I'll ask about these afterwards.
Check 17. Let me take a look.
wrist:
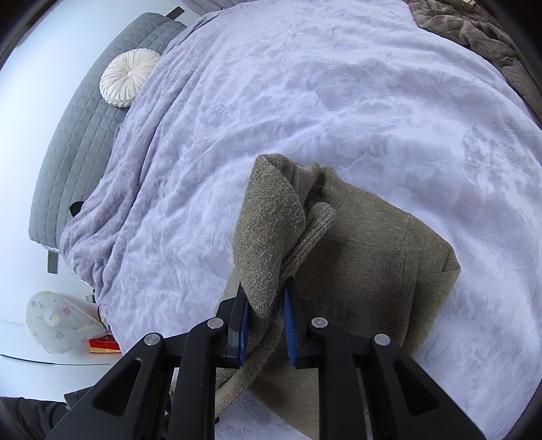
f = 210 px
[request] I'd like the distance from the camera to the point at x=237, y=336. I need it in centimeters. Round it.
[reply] Approximately 7 cm.
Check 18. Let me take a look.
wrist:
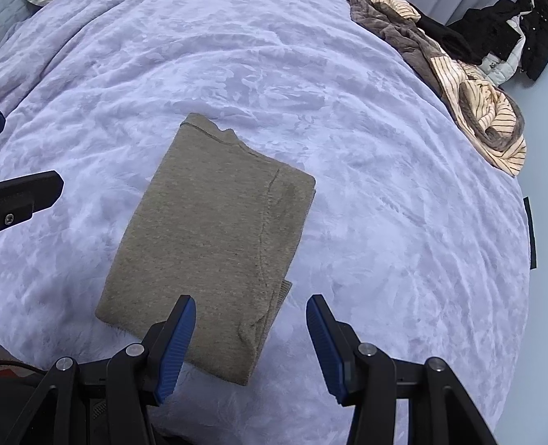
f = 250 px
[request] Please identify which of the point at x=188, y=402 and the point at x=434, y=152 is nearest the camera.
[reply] The point at x=188, y=402.
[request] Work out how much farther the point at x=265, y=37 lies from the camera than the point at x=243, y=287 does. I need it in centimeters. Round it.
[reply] Approximately 16 cm.
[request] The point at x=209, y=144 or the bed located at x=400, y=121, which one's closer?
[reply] The point at x=209, y=144.
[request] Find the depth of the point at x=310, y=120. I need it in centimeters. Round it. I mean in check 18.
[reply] Approximately 39 cm.
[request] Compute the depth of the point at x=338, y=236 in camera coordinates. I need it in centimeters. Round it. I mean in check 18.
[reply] Approximately 33 cm.
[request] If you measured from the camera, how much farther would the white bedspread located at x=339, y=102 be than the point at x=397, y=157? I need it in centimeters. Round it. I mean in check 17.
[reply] Approximately 7 cm.
